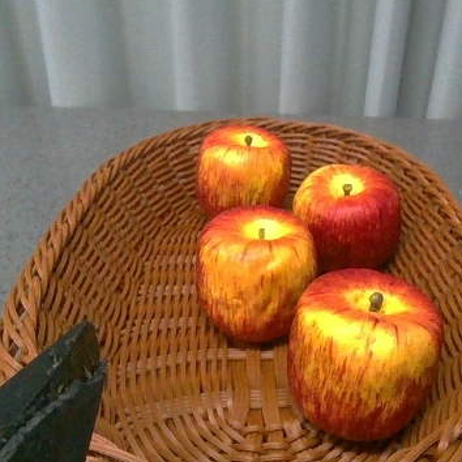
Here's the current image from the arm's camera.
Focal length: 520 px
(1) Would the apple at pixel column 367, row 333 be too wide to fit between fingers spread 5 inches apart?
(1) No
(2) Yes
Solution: 1
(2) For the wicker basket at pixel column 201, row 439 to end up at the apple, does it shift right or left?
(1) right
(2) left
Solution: 1
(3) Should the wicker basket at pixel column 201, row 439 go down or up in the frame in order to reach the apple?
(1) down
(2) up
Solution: 2
